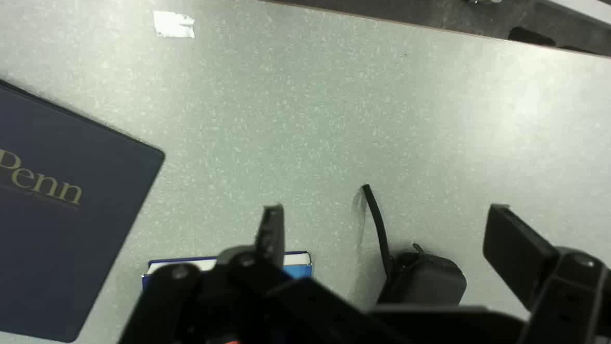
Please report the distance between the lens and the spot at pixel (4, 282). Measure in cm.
46.2cm.
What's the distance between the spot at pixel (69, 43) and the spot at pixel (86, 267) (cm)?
About 26.4cm.
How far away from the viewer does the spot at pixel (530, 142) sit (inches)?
The depth is 21.2in.
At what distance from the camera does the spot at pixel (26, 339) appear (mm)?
Maybe 498mm.
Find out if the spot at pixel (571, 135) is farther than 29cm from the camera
Yes
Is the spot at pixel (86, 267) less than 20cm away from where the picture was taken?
No
